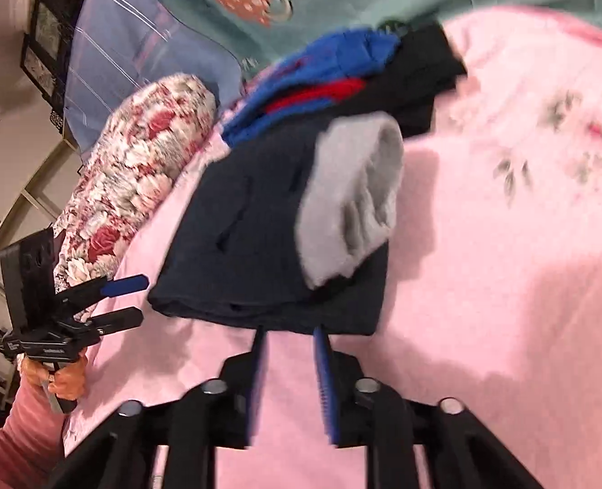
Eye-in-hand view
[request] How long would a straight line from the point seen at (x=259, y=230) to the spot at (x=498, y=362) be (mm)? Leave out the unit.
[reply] 154
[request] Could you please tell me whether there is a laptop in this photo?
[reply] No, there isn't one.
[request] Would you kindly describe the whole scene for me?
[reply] Dark, grey, blue and red fabric items, some of them folded, lie in a row on a pink floral sheet, with a floral pillow behind them. Black gripper jaws reach in from the bottom edge, and a hand on the left holds another black gripper with a blue tip. The view is tilted, and part of a room with framed items on the wall shows at the upper left.
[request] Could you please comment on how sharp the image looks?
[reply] The image is somewhat soft and slightly blurry, though the main shapes are still clear.
